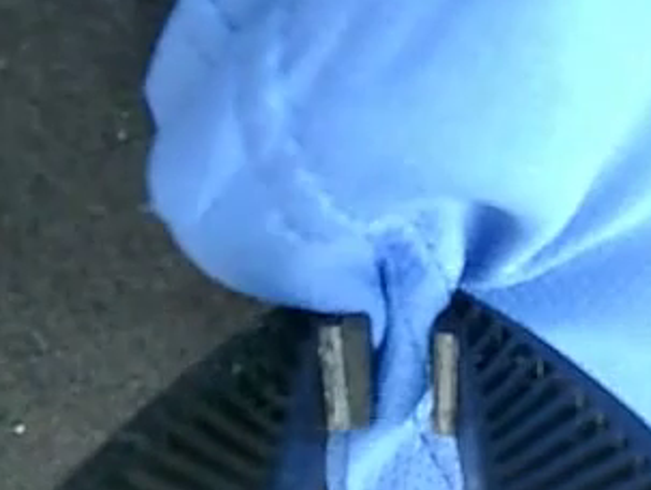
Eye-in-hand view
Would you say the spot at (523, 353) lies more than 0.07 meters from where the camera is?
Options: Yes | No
Yes
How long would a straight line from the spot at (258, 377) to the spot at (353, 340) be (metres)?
0.015 meters
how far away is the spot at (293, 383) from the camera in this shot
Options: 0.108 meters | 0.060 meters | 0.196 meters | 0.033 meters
0.108 meters
